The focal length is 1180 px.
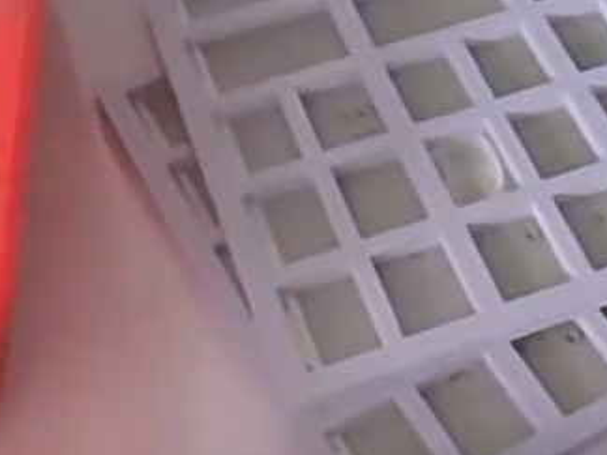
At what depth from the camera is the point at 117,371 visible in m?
0.639

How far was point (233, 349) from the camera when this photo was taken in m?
0.625

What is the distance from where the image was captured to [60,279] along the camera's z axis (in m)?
0.668

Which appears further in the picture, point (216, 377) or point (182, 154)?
point (182, 154)

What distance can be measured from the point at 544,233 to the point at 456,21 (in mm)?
164

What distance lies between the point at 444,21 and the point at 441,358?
232mm

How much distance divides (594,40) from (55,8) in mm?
331

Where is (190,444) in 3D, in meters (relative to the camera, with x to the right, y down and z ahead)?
(-0.054, 0.107, 0.604)

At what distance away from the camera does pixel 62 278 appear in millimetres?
668

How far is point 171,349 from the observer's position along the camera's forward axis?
63.8 cm

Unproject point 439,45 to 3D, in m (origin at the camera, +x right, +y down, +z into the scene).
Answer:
(0.081, -0.109, 0.701)

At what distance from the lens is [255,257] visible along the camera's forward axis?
0.624 metres

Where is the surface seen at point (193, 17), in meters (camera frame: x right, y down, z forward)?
(-0.065, -0.129, 0.747)

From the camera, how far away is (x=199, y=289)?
2.118ft

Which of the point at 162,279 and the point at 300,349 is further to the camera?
the point at 162,279

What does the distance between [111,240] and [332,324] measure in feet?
0.470

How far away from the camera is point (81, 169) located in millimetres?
695

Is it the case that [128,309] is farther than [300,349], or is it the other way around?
[128,309]

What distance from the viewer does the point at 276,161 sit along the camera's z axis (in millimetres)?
673

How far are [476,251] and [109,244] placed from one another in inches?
8.00

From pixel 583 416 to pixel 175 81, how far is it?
0.998ft
